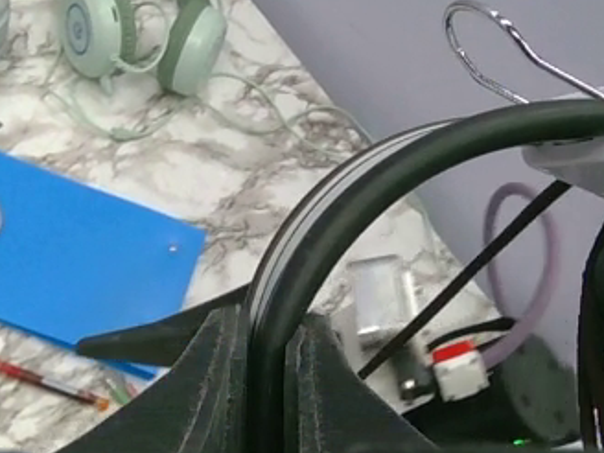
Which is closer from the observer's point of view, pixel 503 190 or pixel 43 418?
pixel 43 418

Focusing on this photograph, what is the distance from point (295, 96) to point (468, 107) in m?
0.22

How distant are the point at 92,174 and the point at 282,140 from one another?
0.24 metres

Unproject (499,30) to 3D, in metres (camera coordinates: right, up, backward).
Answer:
(0.217, 0.215, -0.790)

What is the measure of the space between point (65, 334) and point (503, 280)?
537 millimetres

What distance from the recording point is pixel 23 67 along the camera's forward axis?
0.75 metres

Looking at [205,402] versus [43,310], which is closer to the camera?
[205,402]

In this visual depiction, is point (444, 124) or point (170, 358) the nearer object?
point (444, 124)

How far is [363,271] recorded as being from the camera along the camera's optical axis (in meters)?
0.32

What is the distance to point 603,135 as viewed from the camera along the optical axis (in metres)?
0.14

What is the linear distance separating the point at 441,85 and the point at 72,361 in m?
0.53

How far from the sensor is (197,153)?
80.2 cm

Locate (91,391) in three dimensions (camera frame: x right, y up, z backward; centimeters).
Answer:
(-18.2, -14.2, -62.0)

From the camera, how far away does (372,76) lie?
3.067 feet

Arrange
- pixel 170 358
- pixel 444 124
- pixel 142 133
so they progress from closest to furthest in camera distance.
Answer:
pixel 444 124
pixel 170 358
pixel 142 133

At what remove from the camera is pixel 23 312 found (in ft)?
2.03

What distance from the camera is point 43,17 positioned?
0.80m

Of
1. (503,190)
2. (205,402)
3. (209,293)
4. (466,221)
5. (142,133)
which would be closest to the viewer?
(205,402)

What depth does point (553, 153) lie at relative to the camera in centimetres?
14.9

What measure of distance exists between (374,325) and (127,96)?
0.57m

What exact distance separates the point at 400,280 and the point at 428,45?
1.986ft

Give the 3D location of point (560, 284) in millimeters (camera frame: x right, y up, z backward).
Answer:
(308, -69, -854)

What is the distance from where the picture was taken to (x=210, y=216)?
2.520 feet
